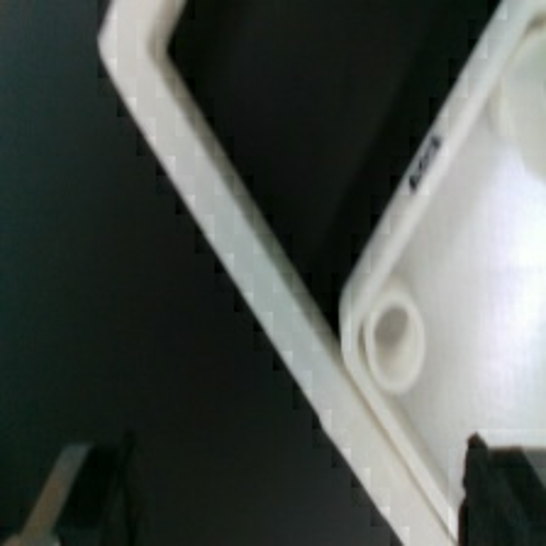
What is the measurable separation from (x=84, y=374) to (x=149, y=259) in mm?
74

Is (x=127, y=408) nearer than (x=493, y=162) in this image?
No

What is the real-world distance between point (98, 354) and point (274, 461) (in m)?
0.133

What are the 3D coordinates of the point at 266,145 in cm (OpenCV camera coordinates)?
(-0.6, -4.4, 24.2)

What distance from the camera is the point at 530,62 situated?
19.2cm

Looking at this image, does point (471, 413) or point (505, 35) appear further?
point (471, 413)

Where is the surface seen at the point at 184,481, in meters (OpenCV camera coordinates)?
(-0.069, 0.089, 0.286)

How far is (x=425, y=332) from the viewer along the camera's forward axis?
0.247 metres

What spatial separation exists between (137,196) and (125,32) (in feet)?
0.215

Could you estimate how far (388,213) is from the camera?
23.6cm

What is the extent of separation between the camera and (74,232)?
26.5 centimetres

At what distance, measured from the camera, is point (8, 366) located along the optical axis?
28.7 centimetres

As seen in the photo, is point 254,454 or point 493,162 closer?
point 493,162

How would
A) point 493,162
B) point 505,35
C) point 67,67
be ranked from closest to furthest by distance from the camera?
point 505,35
point 493,162
point 67,67

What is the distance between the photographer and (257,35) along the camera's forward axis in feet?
0.762

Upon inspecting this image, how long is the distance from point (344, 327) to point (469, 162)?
0.092 meters

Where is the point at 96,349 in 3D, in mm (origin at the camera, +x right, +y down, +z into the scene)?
(-129, 33, 277)

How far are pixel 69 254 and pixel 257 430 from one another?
0.147 metres

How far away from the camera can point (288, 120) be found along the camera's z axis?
238mm

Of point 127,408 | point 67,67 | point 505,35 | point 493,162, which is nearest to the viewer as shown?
point 505,35

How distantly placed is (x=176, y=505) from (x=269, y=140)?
0.169 meters

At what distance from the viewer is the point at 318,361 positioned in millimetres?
230

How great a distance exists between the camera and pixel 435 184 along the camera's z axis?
0.680 ft
